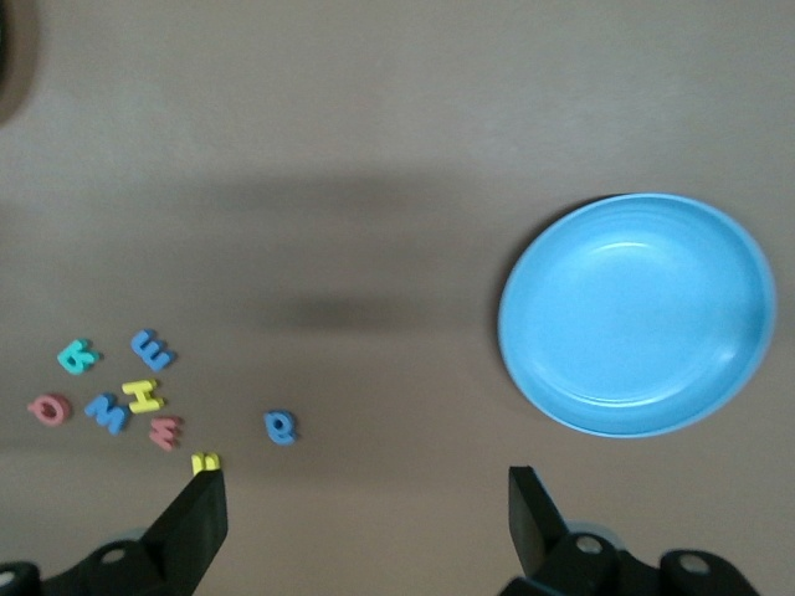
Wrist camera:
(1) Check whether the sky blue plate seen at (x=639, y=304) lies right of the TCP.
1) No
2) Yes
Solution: 2) Yes
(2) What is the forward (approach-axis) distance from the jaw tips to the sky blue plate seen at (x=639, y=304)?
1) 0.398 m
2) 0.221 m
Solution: 2) 0.221 m
